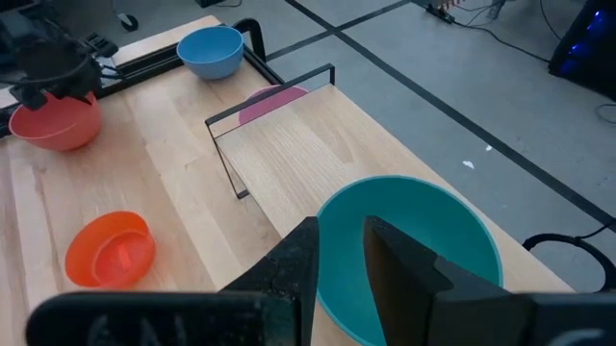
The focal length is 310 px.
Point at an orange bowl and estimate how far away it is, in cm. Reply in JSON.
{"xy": [112, 249], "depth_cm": 49.4}
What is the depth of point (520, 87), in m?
1.90
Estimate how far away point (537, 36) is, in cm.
220.0
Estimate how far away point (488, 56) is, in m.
2.10
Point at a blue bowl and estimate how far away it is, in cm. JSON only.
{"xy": [210, 49], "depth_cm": 75.0}
